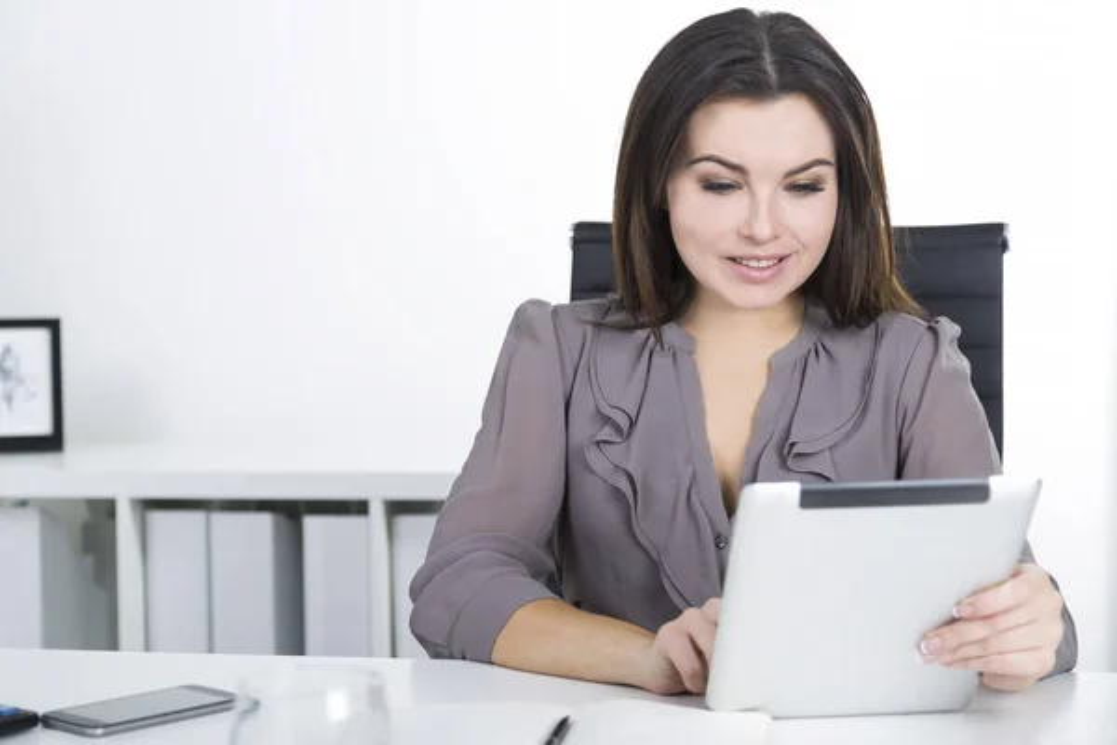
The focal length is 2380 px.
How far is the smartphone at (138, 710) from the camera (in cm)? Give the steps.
Opposite edges: (49, 729), (232, 693)
True span across the line of sight ≈ 13.9 cm
Span in pixels = √((232 - 49)² + (729 - 693)²) = 187 px
Depth = focal length · true span / span in pixels = 2380 · 13.9 / 187 = 176.9 cm
